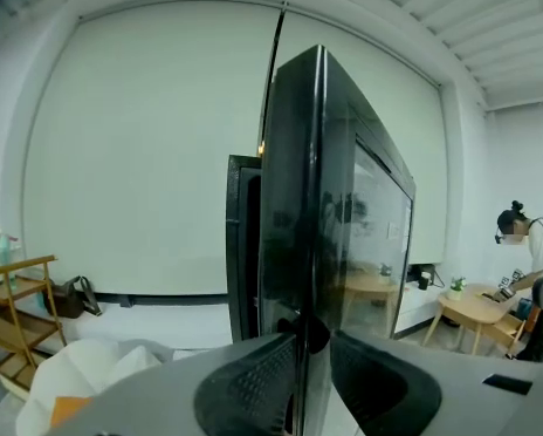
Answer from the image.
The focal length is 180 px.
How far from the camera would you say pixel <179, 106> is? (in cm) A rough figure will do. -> 90 centimetres, roughly.
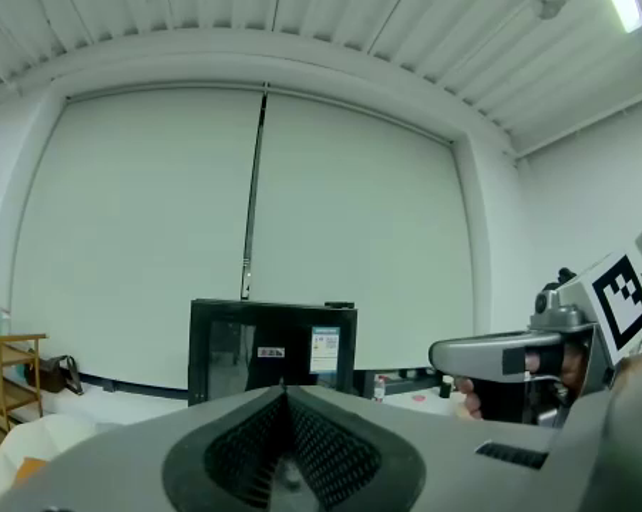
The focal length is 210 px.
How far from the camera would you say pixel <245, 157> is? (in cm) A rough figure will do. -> 126 centimetres, roughly.
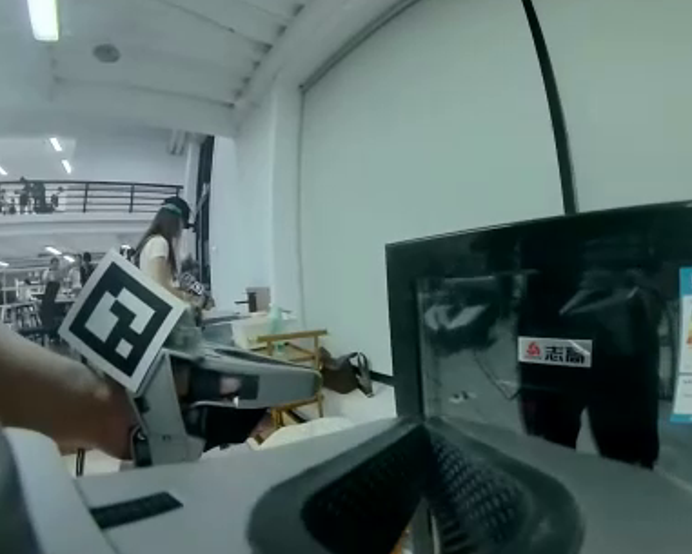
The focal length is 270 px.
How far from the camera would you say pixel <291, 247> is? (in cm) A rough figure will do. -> 200 centimetres, roughly.
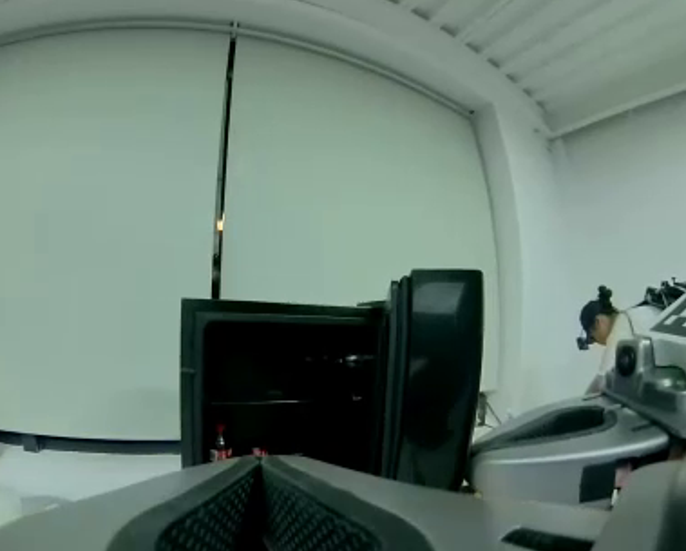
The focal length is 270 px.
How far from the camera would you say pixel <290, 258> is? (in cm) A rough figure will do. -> 119 centimetres, roughly.
